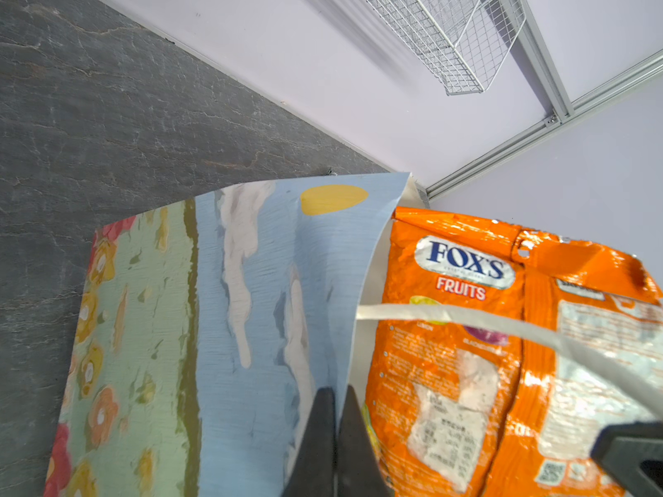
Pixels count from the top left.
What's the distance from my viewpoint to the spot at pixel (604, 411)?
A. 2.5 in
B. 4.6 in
B. 4.6 in
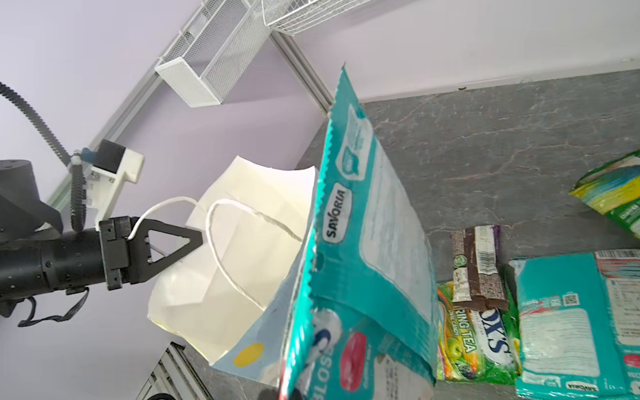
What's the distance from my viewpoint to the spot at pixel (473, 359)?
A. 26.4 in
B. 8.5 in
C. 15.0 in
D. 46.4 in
C. 15.0 in
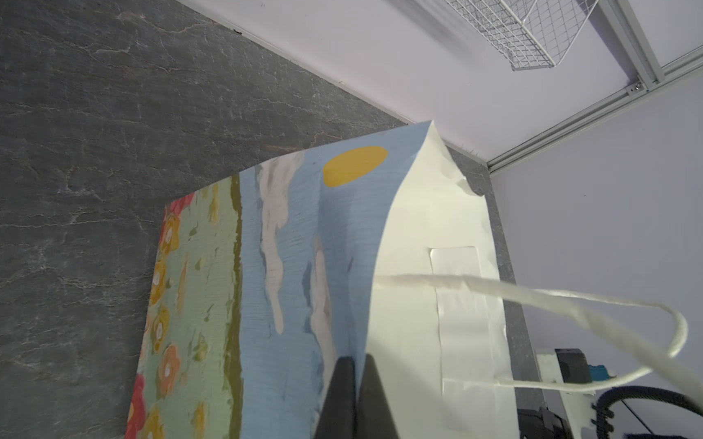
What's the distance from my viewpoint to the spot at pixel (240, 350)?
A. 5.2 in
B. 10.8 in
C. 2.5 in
A. 5.2 in
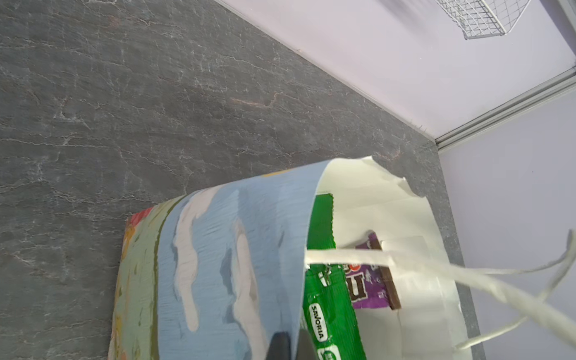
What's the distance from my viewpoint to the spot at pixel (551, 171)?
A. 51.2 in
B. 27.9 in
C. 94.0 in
B. 27.9 in
